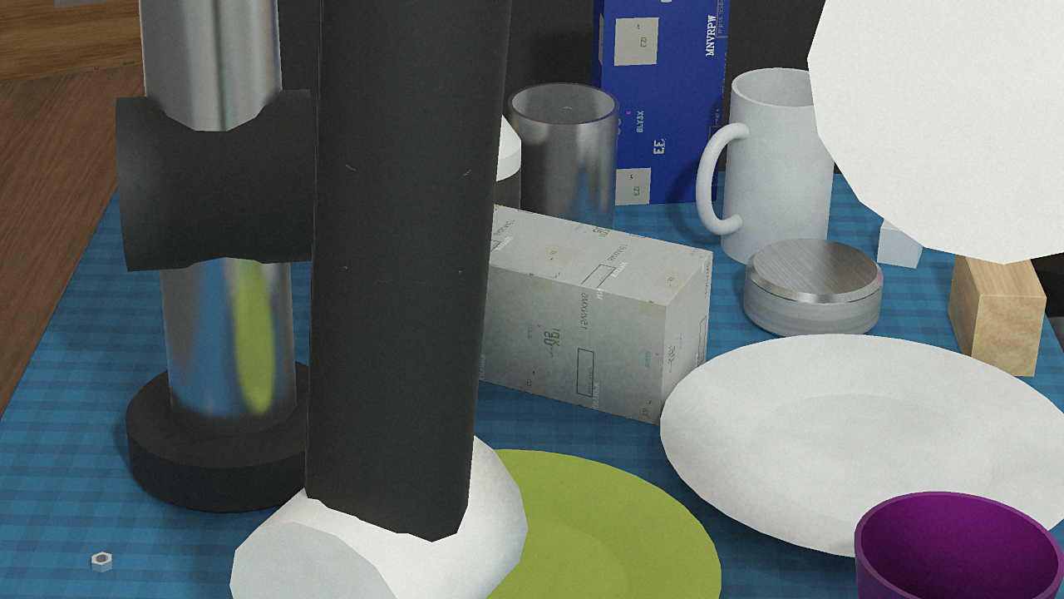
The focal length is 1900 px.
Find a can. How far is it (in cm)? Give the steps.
Location: (812, 289)
Endpoints: (745, 290), (882, 284)
Span in pixels = √((882 − 745)² + (290 − 284)²) = 137 px
Actual span ≈ 8.4 cm
Depth = focal length × actual span / span in pixels = 1900 × 8.4 / 137 = 116.5 cm
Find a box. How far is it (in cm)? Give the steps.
Location: (593, 314)
Endpoints: (573, 404), (611, 230)
Span in pixels = √((611 − 573)² + (404 − 230)²) = 178 px
Actual span ≈ 10.5 cm
Depth = focal length × actual span / span in pixels = 1900 × 10.5 / 178 = 112.1 cm
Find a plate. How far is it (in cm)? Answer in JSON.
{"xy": [858, 434], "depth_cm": 107.0}
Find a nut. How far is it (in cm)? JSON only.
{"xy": [101, 562], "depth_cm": 94.9}
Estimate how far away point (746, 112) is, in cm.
121.8
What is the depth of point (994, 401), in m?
1.089
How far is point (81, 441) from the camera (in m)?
1.057
